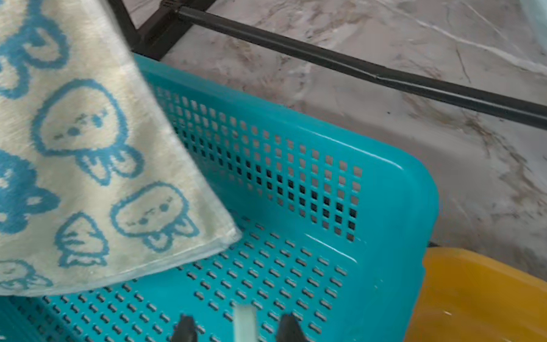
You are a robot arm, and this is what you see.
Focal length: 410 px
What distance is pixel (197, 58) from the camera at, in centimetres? roughly 51.4 centimetres
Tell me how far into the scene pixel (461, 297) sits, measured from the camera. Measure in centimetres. roughly 30.3 centimetres
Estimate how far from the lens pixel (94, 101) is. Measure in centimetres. roughly 20.0 centimetres
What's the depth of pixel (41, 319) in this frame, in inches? roughly 14.1 inches
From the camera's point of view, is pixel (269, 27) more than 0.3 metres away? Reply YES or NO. YES
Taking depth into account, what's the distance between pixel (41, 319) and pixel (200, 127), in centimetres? roughly 20.6 centimetres
